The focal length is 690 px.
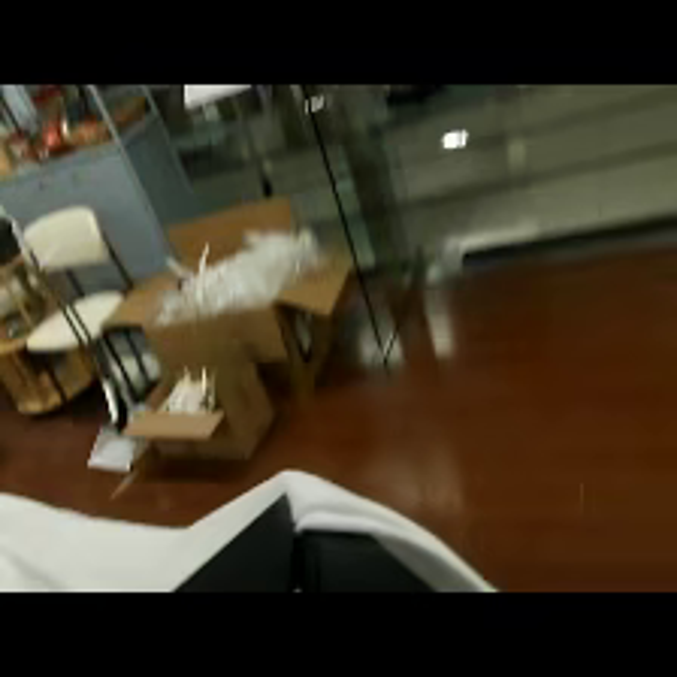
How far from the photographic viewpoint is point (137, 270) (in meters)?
2.42

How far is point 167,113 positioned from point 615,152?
1.77 meters

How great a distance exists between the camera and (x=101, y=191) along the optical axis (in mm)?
2272

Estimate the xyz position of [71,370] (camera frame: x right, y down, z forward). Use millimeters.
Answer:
(-733, -21, 2280)

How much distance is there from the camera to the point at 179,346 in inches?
84.24

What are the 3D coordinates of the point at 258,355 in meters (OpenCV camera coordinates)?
(-0.114, -0.069, 2.239)

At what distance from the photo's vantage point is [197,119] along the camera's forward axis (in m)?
2.92

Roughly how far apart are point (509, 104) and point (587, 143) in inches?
13.26

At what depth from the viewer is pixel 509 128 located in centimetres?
273.8

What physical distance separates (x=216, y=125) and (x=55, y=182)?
36.56 inches

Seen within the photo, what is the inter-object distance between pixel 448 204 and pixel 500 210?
0.21 meters

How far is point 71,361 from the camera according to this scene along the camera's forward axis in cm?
226.6

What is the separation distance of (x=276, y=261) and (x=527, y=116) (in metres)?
1.25

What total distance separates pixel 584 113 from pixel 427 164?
606mm

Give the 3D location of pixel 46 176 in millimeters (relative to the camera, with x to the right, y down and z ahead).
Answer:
(-793, -642, 2230)

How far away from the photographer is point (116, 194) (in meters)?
2.29

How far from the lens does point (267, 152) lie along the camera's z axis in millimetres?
2965

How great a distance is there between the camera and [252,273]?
7.213 ft
